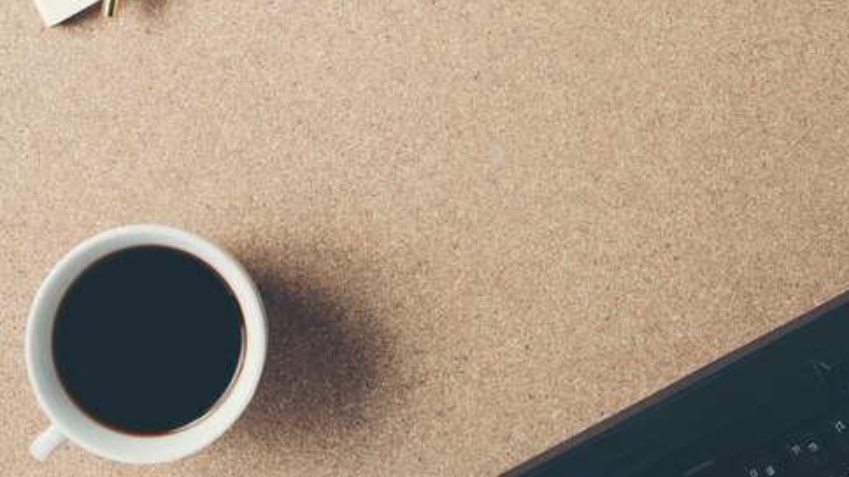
Depth reading at the spot at [279, 141] (centimetres)? Answer in a sentence.
Answer:
Measured from the camera, the spot at [279, 141] is 65.8 centimetres away.
Distance of the white coffee cup from the lens (centimetres)? Answer in a sentence.
Answer:
Measured from the camera, the white coffee cup is 61.5 centimetres away.
Can you estimate how far the white coffee cup at [92, 428] is from the black coffee at [148, 339] (centimetres)? Answer in a sentence.
Answer:
The straight-line distance between the black coffee at [148, 339] and the white coffee cup at [92, 428] is 4.0 centimetres.
Estimate the distance that separates the spot at [470, 23] and the spot at [841, 104]. In centimetres, please. Answer in a sentence.
Answer:
The straight-line distance between the spot at [470, 23] and the spot at [841, 104] is 15.1 centimetres.
How much is the distance from the spot at [279, 141] to the spot at [565, 297] (centimetres)? Reply in plain English.
Answer:
Straight-line distance, the spot at [279, 141] to the spot at [565, 297]: 12.9 centimetres.
